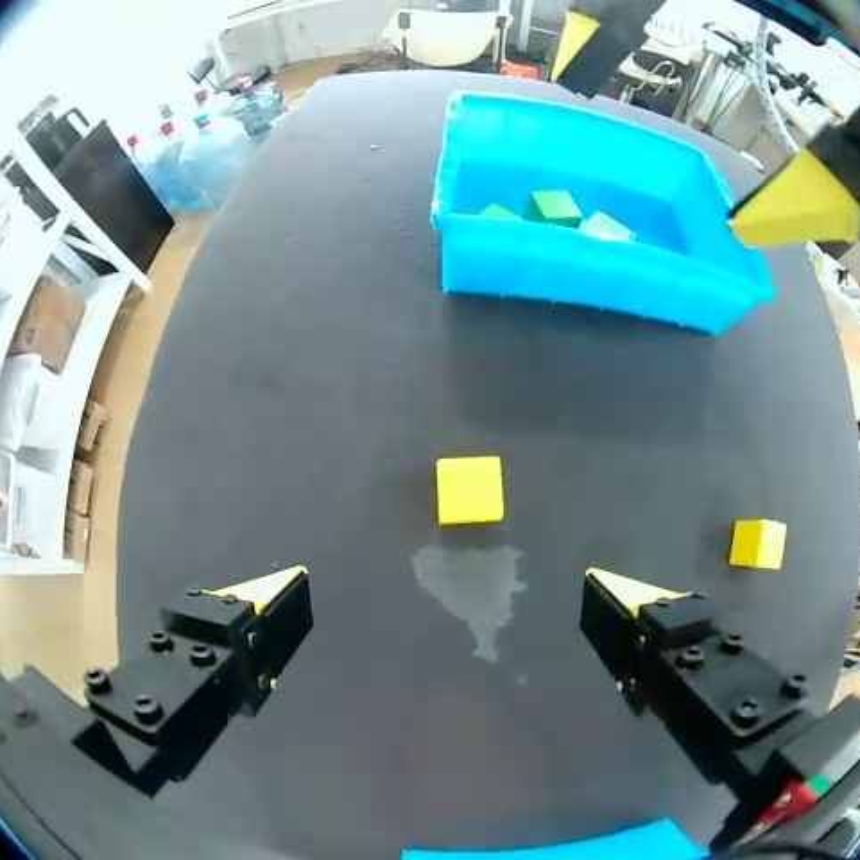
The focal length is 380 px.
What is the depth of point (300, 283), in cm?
23.7
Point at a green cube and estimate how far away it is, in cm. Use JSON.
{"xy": [554, 206], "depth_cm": 21.3}
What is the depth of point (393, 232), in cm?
24.9
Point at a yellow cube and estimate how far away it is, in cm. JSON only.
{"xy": [470, 482], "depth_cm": 17.9}
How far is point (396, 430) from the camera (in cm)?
21.4
